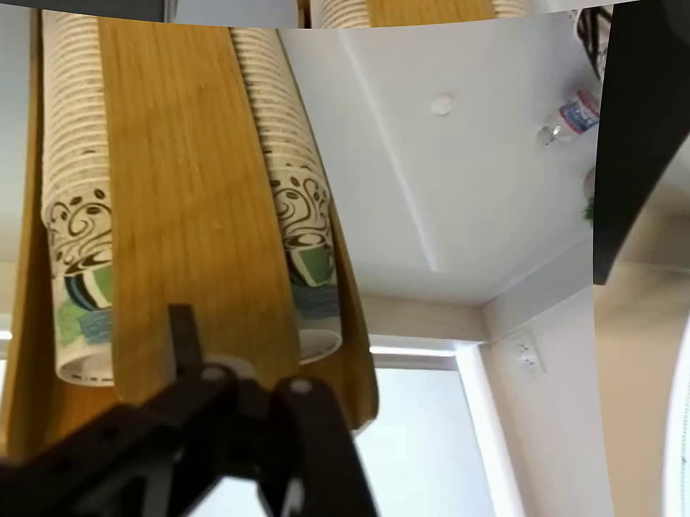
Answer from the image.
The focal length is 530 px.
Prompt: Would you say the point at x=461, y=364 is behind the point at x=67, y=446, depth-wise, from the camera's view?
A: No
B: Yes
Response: B: Yes

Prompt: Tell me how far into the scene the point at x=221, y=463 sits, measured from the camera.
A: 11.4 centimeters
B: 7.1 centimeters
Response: A: 11.4 centimeters

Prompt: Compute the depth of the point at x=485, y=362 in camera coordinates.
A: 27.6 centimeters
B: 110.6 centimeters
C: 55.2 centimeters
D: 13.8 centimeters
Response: B: 110.6 centimeters

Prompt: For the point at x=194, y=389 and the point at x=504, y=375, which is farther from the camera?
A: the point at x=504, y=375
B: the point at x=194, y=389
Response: A: the point at x=504, y=375

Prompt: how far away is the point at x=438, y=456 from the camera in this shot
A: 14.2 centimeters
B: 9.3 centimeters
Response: B: 9.3 centimeters

